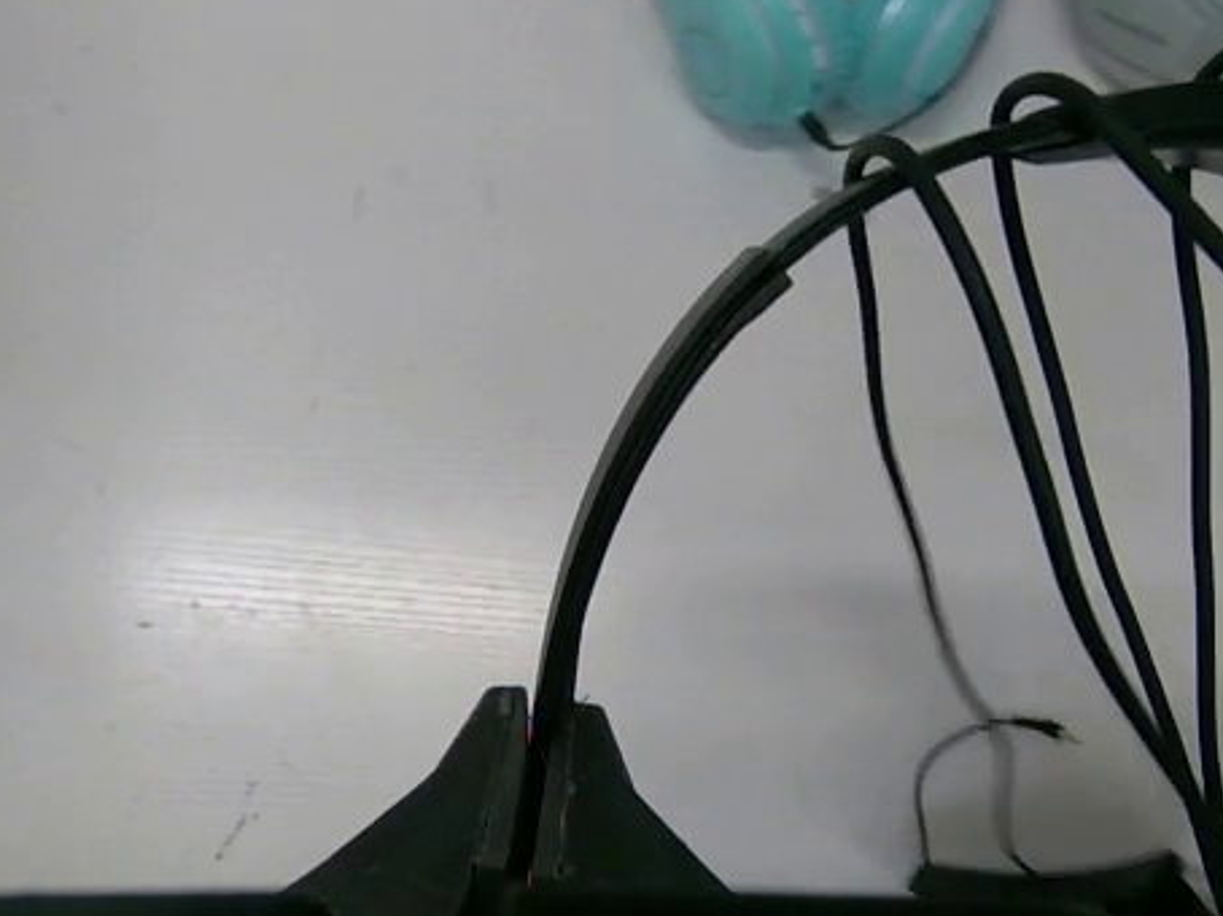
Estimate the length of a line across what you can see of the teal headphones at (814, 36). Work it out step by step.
Real span ≈ 13.8 cm
Opposite edges: (672, 36), (979, 36)
Span in the image = 979 − 672 = 307 px
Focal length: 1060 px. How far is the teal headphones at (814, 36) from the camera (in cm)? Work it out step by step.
Distance from the camera = focal length × real span / span in the image = 1060 × 13.8 / 307 = 47.6 cm
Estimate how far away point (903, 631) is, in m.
0.508
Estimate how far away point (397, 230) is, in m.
0.515
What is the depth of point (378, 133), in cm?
51.8
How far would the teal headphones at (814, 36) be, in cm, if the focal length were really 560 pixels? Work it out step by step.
Distance from the camera = focal length × real span / span in the image = 560 × 13.8 / 307 = 25.2 cm
